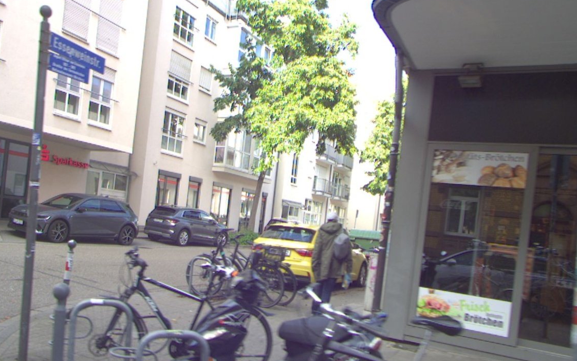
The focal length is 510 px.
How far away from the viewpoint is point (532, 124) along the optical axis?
6.26 m

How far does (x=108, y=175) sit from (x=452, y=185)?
2034 cm

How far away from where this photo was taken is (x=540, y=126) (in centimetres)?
622

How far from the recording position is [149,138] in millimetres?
24411

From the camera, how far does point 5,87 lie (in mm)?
15400

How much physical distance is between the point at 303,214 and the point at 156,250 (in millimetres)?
24248

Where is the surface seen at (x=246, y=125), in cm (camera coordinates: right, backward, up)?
(-224, -2708, 277)

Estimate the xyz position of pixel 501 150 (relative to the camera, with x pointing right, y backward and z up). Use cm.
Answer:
(254, -641, 32)

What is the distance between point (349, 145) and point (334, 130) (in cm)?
129

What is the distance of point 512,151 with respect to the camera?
6.33 meters

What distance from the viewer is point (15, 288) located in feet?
23.5

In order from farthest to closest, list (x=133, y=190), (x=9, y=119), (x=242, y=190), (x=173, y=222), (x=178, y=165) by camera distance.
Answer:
(x=242, y=190) > (x=178, y=165) > (x=133, y=190) > (x=173, y=222) > (x=9, y=119)

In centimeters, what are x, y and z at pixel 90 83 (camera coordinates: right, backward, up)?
(-186, -472, 88)

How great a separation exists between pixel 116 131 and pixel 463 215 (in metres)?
16.1

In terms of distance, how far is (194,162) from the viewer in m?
27.9

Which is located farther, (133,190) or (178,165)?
(178,165)

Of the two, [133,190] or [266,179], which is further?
[266,179]

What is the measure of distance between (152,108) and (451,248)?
66.5ft

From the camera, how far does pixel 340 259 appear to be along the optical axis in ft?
24.6

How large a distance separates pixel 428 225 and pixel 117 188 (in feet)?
68.9

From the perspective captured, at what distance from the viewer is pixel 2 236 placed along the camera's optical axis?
14493mm

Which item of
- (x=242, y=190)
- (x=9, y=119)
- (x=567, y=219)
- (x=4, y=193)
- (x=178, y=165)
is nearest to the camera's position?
(x=567, y=219)

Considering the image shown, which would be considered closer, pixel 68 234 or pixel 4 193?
pixel 68 234
